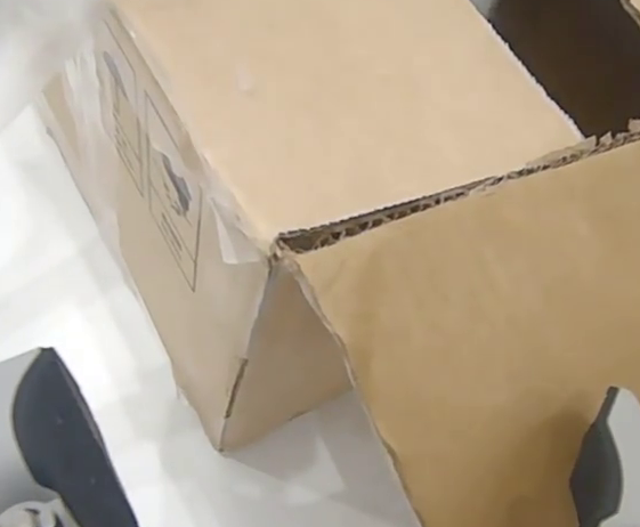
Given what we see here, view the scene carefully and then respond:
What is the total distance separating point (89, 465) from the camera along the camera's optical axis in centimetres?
10.0

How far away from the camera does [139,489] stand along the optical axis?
0.227m

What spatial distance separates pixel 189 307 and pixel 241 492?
103mm

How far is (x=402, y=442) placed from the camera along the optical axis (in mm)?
107

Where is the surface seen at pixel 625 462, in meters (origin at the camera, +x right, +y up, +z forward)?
(0.056, -0.036, 0.092)

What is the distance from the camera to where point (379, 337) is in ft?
0.376

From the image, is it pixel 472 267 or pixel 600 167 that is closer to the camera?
pixel 472 267

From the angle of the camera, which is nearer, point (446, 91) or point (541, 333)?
point (541, 333)

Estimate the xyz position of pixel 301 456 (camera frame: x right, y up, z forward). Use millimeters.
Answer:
(-9, -93, 252)

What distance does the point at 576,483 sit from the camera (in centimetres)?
10.5

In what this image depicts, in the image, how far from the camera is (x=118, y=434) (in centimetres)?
23.9

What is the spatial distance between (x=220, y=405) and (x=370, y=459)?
0.100 m

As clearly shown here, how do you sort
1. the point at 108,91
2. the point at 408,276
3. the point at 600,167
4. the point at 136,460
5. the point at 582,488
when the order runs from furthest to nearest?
the point at 136,460 → the point at 108,91 → the point at 600,167 → the point at 408,276 → the point at 582,488

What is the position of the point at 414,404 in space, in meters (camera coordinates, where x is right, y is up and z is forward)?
(0.020, -0.029, 0.111)

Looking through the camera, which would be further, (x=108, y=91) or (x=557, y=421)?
(x=108, y=91)

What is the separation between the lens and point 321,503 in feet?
0.795

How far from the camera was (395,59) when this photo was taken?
0.156m

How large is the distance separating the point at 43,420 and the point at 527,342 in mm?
104

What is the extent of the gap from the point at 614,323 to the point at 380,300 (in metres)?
0.064

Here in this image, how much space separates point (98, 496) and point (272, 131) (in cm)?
8.9

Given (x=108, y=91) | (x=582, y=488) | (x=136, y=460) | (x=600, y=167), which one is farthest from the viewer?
(x=136, y=460)

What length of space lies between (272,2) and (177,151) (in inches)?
1.93

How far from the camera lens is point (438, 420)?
112 mm
